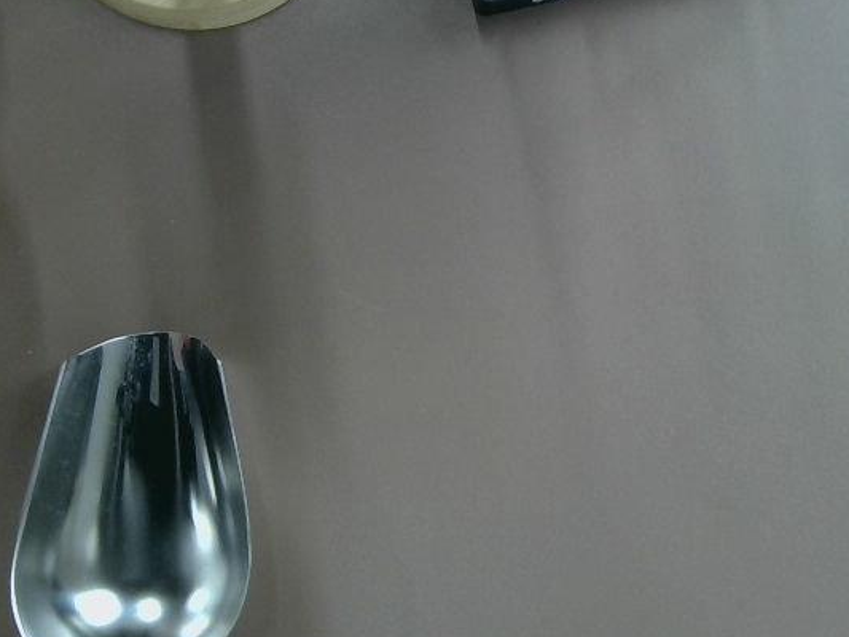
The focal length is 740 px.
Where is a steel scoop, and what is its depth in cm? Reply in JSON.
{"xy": [133, 550], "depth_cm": 31.2}
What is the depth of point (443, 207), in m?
0.35
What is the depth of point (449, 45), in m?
0.36
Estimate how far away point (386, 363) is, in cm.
34.9
